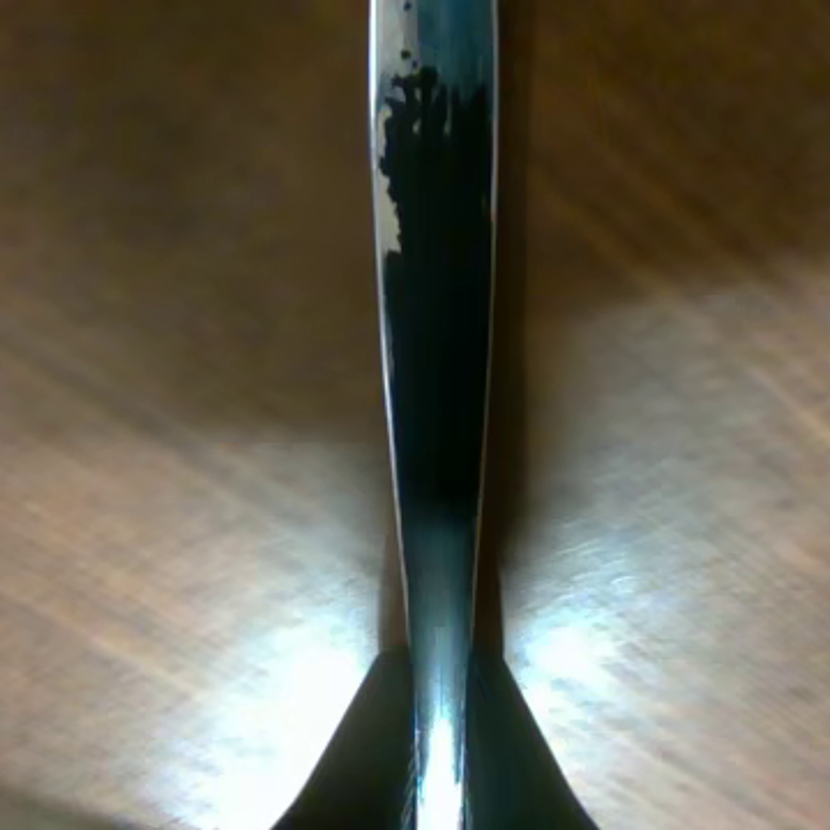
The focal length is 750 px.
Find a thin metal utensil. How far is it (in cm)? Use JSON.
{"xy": [453, 321], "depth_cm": 7.3}
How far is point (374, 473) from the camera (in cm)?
8.4
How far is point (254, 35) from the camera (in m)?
0.064
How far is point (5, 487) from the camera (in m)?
0.086
